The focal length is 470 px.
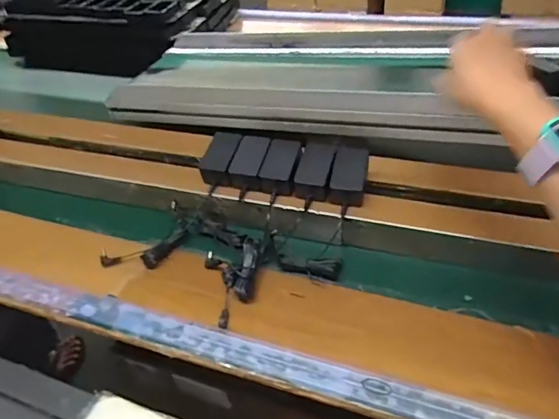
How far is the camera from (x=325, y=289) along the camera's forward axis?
0.559 metres

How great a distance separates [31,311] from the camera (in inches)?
22.52

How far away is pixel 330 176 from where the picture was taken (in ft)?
1.909

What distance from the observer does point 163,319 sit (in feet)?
1.781

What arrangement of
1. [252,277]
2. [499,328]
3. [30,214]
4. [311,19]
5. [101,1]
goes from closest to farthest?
[499,328] → [252,277] → [30,214] → [101,1] → [311,19]

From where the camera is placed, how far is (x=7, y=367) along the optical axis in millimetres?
598

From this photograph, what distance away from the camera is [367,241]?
61.6cm

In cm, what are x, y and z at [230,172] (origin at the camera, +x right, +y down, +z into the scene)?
(-6.5, -4.9, 62.1)

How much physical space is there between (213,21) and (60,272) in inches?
28.61

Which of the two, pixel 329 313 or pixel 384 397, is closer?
pixel 384 397

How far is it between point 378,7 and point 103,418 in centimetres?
231.3

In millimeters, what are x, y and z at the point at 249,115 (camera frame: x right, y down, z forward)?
(-48, -148, 739)

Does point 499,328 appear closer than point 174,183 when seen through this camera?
Yes

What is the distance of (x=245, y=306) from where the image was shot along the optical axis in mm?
553

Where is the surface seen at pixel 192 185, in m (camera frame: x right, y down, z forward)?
(-0.124, -0.035, 0.672)

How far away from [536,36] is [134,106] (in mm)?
640

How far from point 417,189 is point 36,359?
113.6 centimetres

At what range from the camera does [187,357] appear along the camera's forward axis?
1.697ft

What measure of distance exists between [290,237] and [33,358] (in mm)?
997

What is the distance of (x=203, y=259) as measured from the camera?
611 mm

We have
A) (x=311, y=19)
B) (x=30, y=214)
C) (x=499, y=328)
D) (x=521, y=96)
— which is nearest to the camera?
(x=521, y=96)

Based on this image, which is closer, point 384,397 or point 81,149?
point 384,397

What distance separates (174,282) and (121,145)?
0.942ft
